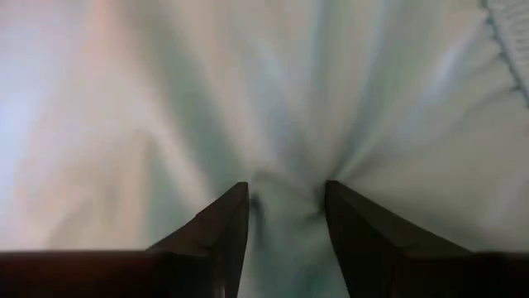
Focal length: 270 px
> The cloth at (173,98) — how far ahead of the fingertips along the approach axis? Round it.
Approx. 1 in.
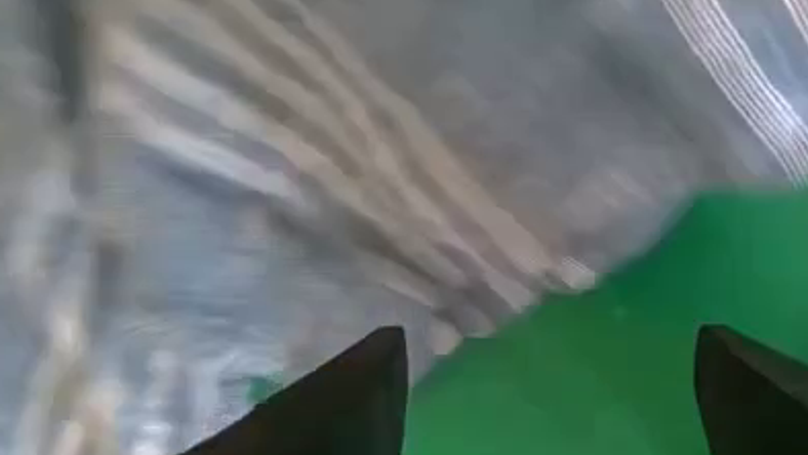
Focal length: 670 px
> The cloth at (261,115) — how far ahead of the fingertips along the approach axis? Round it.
Approx. 5 in.
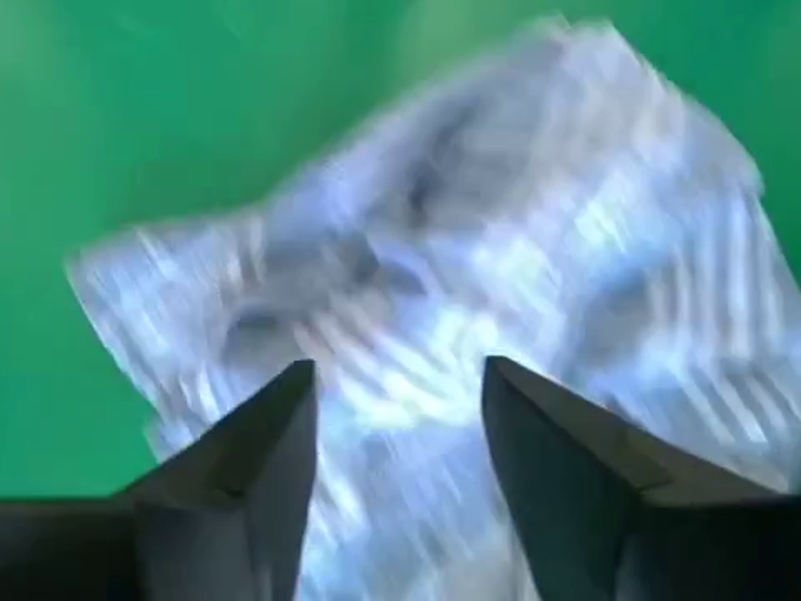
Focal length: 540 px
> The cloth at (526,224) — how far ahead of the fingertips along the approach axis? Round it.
Approx. 8 in.
